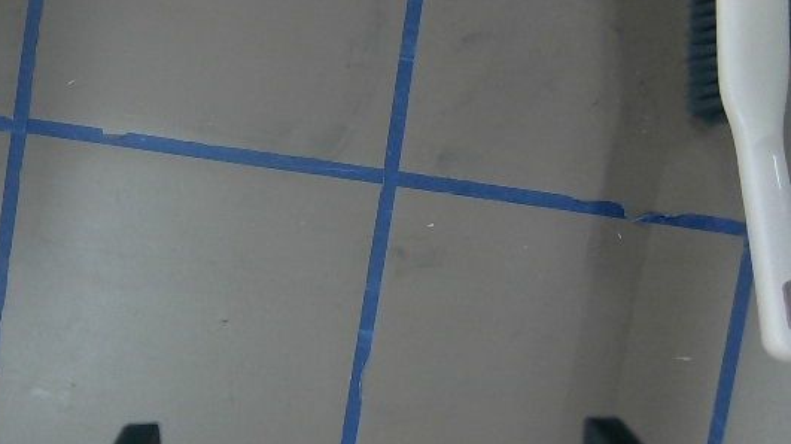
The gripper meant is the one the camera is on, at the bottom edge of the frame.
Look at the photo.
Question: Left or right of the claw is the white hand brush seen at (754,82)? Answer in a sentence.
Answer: Relative to the end effector, the white hand brush seen at (754,82) falls on the right.

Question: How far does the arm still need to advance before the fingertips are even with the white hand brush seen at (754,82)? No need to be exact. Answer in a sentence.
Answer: Along the gripper's pointing direction, the white hand brush seen at (754,82) lies ahead of the fingertips by 24 cm.

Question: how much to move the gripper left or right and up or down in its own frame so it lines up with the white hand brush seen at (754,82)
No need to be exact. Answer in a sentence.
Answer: In gripper coordinates, pointing the fingers straight at the white hand brush seen at (754,82) calls for a shift of 23 cm to the right and 10 cm up.

